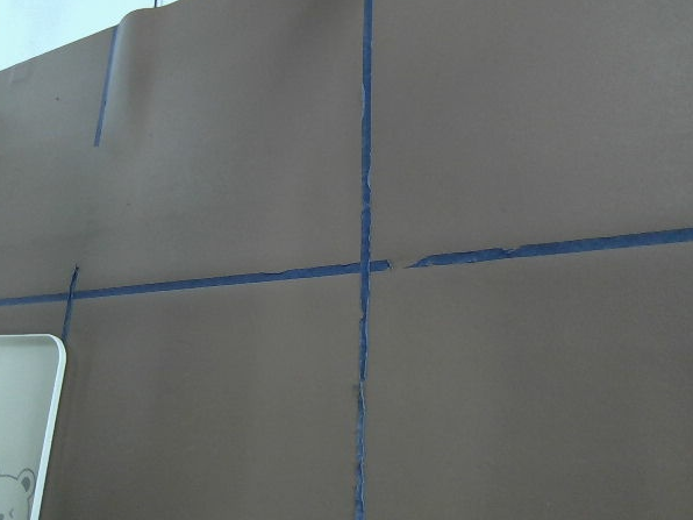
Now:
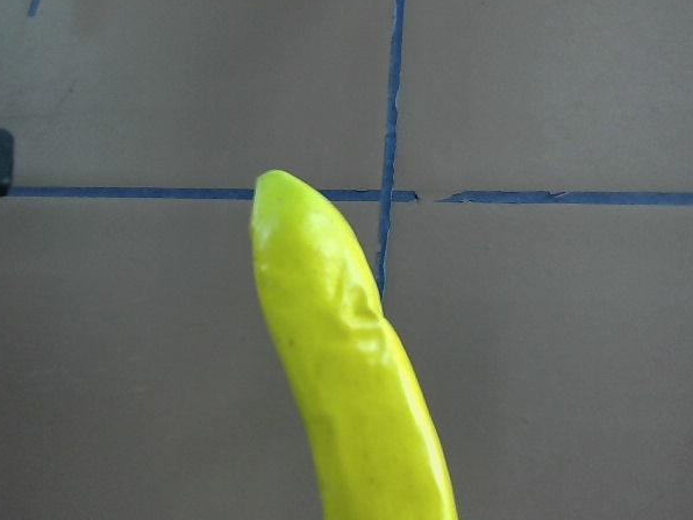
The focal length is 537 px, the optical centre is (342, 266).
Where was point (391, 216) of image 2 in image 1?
[370, 285]
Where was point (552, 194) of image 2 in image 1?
[505, 250]
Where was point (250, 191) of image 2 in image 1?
[260, 275]
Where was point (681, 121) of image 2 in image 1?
[623, 163]
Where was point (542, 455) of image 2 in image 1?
[506, 494]
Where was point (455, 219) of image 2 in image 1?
[422, 282]
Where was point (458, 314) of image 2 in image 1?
[429, 369]
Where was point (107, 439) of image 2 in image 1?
[173, 489]
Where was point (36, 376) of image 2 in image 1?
[122, 440]
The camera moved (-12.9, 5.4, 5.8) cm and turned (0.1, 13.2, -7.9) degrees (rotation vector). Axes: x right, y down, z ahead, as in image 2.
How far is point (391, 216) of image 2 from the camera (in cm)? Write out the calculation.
Same point in image 1: (370, 285)
Lens distortion: small
With the camera's turn undone = (370, 285) rotated by (-0.1, -13.2, 7.9) degrees = (243, 281)
Parallax in x = 243 - 391 = -148 px
Pixels from centre = 243 - 342 = -99 px
Depth = (focal length * move right - pixels from centre * move ahead) / parallax = (537 * (-12.9) - (-99) * 5.8) / (-148) = (-6927.3 - (-574.2)) / (-148) = -6353.1 / (-148) = 42.9 cm
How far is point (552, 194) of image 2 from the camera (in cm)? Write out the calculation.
Same point in image 1: (505, 250)
Lens distortion: small
With the camera's turn undone = (505, 250) rotated by (-0.1, -13.2, 7.9) degrees = (378, 265)
Parallax in x = 378 - 552 = -174 px
Pixels from centre = 378 - 342 = 36 px
Depth = (focal length * move right - pixels from centre * move ahead) / parallax = (537 * (-12.9) - 36 * 5.8) / (-174) = (-6927.3 - 208.8) / (-174) = -7136.1 / (-174) = 41.0 cm
